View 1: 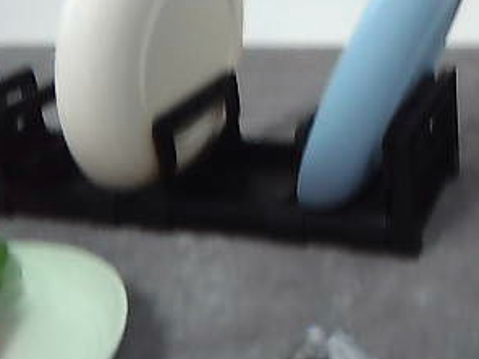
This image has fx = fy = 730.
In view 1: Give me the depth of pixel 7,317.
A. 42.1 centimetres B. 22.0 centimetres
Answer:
A. 42.1 centimetres
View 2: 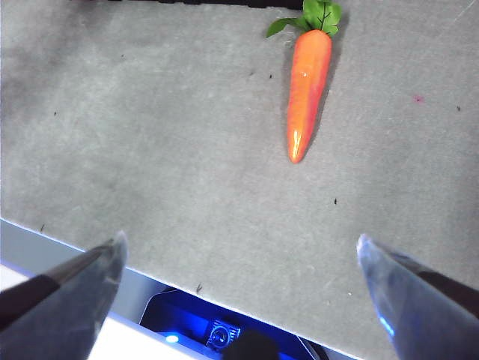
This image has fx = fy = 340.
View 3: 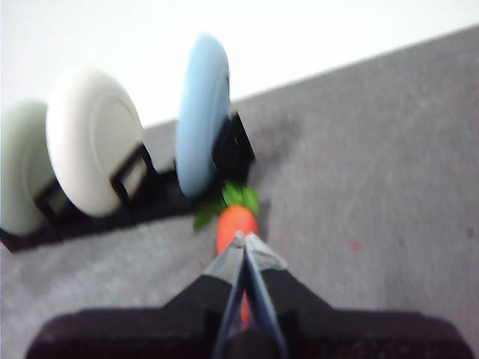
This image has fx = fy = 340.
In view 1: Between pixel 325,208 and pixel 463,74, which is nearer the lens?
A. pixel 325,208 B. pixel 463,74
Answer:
A. pixel 325,208
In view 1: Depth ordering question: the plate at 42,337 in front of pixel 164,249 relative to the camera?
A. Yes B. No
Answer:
A. Yes
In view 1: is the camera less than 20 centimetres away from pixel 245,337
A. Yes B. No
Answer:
B. No
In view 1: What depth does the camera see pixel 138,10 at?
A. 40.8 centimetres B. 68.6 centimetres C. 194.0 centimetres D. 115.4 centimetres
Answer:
A. 40.8 centimetres
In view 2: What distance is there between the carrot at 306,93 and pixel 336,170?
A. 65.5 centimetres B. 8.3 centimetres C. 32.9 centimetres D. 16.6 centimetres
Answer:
B. 8.3 centimetres
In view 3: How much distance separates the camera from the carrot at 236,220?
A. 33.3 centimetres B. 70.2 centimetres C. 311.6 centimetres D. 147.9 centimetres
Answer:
A. 33.3 centimetres
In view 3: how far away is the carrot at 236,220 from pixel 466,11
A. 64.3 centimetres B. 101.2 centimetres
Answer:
A. 64.3 centimetres
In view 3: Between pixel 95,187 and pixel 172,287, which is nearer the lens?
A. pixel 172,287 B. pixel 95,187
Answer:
A. pixel 172,287
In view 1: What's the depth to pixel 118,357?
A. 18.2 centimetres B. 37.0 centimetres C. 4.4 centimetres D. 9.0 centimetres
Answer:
B. 37.0 centimetres
